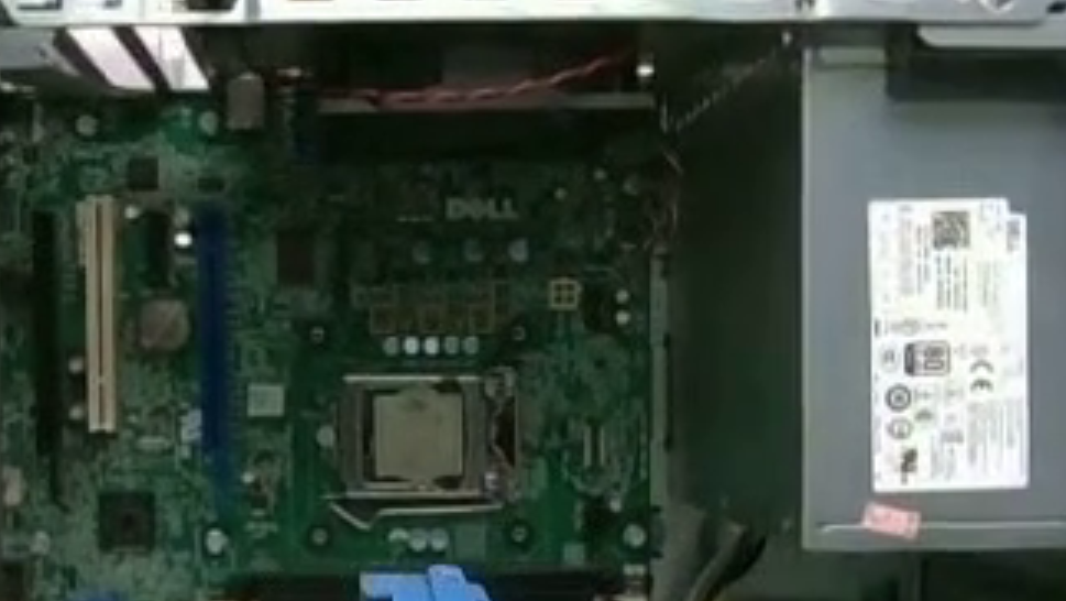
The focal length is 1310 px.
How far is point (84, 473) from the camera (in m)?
0.486
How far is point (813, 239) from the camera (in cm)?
34.6
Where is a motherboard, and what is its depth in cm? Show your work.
Position in the image: (305, 364)
Opposite edges: (3, 419), (652, 439)
Apparent span = sqrt((652 - 3)**2 + (439 - 419)**2) = 649 px
Actual span ~ 24.2 cm
Distance = focal length * actual span / apparent span = 1310 * 24.2 / 649 = 48.8 cm
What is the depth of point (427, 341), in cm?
47.9
